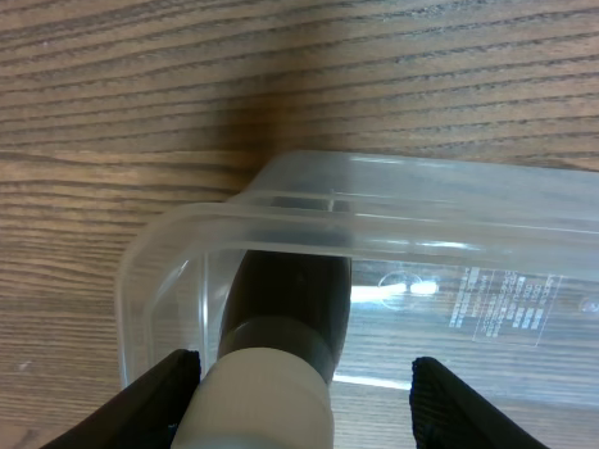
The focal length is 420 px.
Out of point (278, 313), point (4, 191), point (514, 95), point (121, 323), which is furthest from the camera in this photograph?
point (121, 323)

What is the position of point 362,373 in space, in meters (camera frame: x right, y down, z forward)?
(0.031, 0.073, 0.204)

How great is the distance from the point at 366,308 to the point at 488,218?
0.065m

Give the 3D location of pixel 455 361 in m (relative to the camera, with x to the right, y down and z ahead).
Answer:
(0.075, 0.065, 0.197)

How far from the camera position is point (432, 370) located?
0.272ft

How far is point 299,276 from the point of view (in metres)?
0.108

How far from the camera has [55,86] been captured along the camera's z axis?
0.536ft

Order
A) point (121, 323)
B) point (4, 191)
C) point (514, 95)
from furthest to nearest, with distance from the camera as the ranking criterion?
point (121, 323) → point (4, 191) → point (514, 95)

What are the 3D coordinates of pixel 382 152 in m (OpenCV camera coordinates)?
(0.033, -0.028, 0.162)

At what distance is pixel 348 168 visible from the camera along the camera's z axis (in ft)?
0.544

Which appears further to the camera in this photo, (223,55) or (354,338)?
(354,338)

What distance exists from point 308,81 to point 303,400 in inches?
4.60

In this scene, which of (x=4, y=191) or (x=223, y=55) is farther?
(x=4, y=191)

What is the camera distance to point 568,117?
0.499ft

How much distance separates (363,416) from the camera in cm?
21.5

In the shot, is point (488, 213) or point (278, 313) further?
point (488, 213)

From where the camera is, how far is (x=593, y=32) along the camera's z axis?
0.464 ft

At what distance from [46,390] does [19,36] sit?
0.588ft

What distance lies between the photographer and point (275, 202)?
174mm

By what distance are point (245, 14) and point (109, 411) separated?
0.134m

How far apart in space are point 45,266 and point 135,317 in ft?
0.156

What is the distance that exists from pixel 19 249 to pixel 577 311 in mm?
255

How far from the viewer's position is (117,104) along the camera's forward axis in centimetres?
16.4
